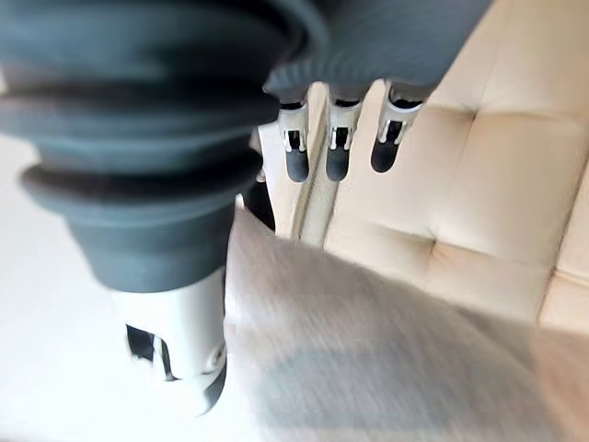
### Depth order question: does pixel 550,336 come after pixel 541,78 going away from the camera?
no

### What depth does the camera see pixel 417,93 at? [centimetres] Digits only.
12.3

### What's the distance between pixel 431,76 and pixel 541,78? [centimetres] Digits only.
54.5

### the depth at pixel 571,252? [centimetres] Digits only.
43.8

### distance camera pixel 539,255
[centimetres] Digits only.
45.3

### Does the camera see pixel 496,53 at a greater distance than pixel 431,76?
yes

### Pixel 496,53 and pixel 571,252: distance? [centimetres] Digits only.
33.5

